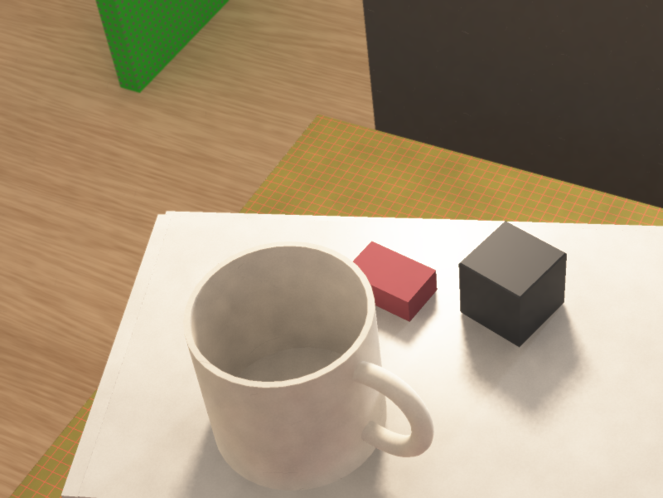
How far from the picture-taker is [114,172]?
277.5cm

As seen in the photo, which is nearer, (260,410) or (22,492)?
(260,410)

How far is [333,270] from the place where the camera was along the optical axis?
56.9 cm

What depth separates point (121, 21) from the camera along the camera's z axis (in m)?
2.818

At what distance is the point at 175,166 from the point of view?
9.079 feet

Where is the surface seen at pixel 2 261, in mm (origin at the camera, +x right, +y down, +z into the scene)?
(-712, 28, 2607)

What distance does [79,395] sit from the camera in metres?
2.327

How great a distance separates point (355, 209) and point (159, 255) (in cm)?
72.5

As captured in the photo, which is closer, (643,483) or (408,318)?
(643,483)

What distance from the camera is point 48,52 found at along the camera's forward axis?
123.30 inches

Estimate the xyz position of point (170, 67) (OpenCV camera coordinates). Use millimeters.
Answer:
(-406, -456, 3033)

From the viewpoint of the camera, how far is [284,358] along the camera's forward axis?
0.618 m

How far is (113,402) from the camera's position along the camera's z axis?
2.017 ft

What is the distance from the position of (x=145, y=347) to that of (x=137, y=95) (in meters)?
2.396

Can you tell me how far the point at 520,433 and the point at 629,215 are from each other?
2.681 ft

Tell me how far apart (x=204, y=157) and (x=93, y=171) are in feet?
0.850

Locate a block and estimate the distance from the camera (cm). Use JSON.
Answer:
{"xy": [397, 280], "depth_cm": 63.2}

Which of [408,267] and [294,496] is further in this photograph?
[408,267]
